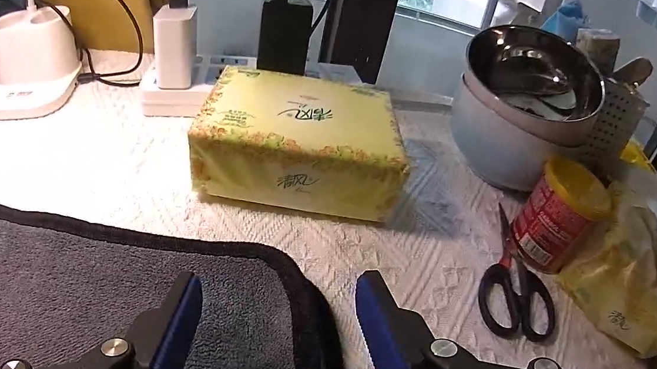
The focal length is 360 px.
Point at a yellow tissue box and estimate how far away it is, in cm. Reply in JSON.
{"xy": [300, 146], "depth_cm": 18.7}
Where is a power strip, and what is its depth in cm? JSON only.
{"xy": [177, 101], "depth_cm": 27.2}
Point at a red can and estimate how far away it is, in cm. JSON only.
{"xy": [560, 210], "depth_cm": 17.5}
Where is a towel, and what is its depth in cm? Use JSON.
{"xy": [47, 286], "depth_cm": 14.8}
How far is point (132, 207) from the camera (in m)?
0.206
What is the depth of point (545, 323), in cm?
16.7
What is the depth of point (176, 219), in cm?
20.5
